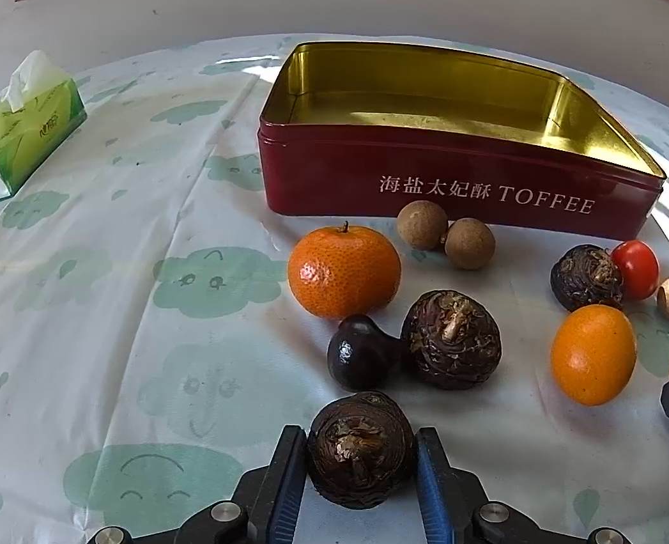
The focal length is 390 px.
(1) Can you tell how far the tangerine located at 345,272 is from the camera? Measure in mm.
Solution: 137 mm.
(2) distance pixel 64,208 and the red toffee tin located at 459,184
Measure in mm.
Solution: 253 mm.
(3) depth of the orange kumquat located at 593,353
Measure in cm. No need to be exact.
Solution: 12 cm.
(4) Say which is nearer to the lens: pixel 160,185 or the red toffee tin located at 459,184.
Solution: The red toffee tin located at 459,184.
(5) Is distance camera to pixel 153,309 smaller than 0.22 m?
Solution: Yes.
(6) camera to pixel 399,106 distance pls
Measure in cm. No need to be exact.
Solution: 30 cm.
